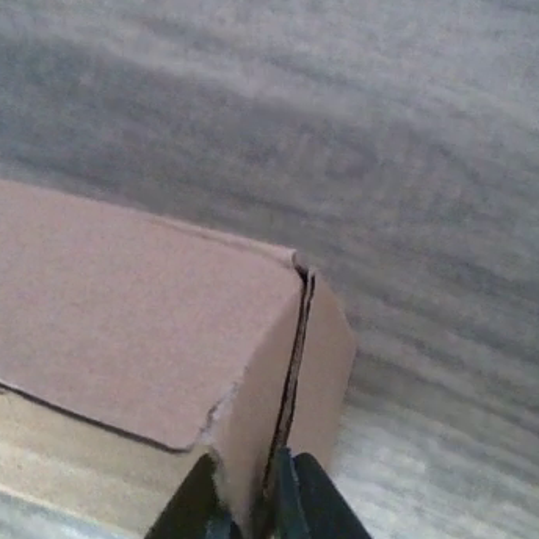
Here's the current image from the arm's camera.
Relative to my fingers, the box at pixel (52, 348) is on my left.
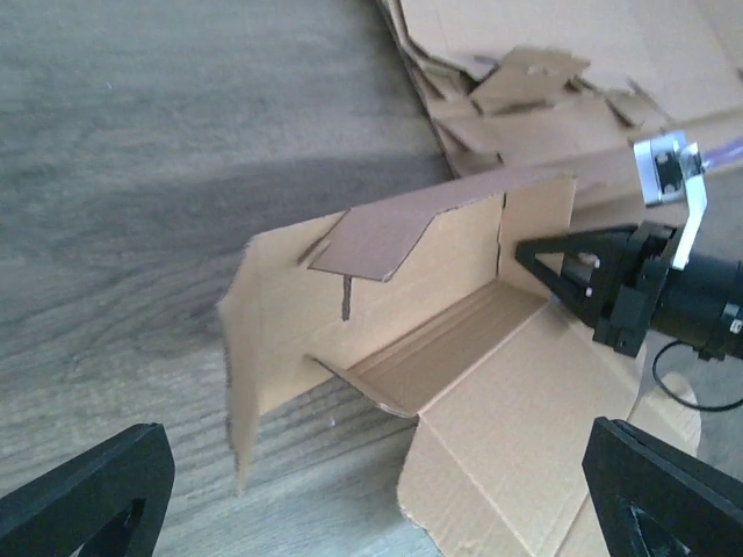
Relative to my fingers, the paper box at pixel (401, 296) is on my right.
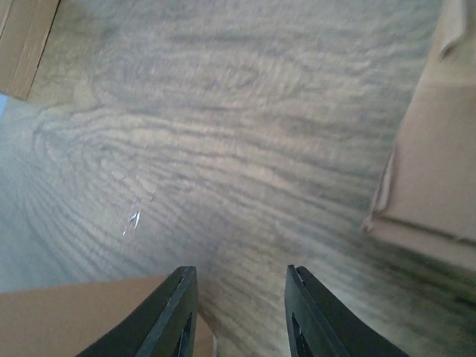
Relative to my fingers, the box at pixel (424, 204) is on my right.
